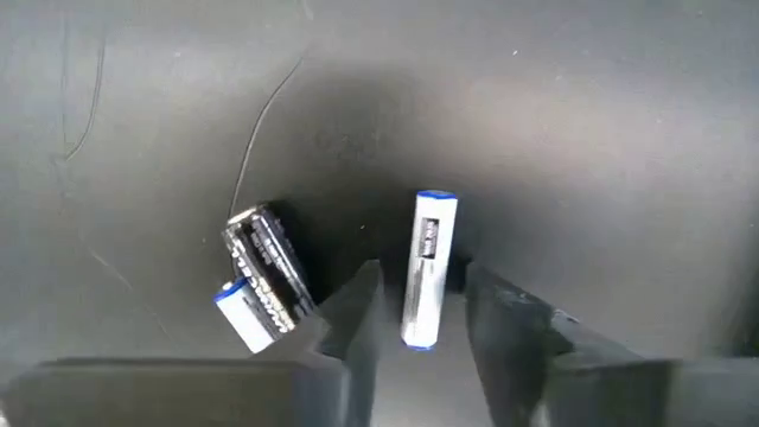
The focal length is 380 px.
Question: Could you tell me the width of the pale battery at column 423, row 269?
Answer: 1.0cm

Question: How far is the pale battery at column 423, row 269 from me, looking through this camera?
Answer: 10.1cm

